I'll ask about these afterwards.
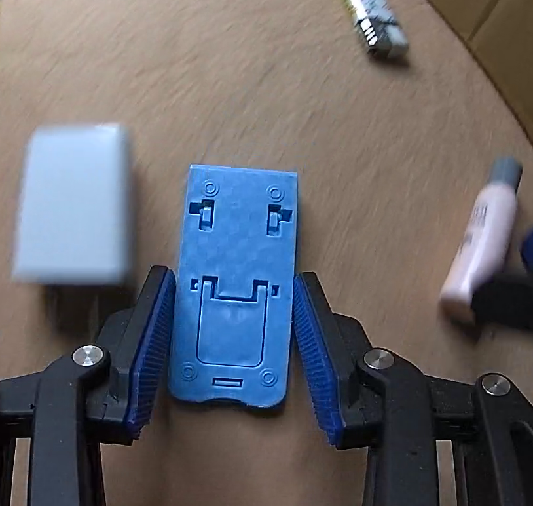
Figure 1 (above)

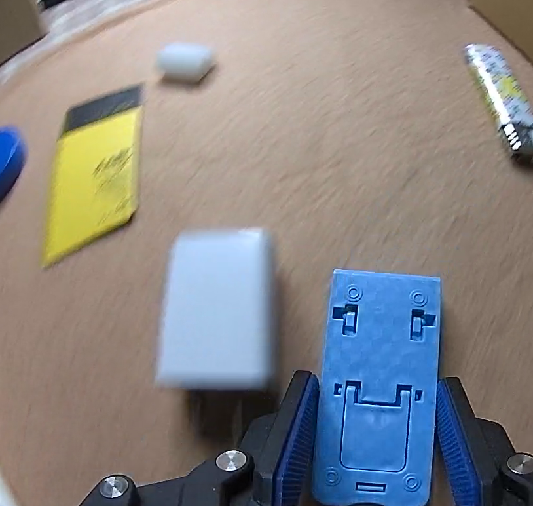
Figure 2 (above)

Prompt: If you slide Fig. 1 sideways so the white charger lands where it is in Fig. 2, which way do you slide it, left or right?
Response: Right.

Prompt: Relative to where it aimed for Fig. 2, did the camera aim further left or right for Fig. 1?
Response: Right.

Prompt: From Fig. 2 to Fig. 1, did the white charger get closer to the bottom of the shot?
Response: No.

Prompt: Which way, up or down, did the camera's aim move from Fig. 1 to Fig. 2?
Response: Up.

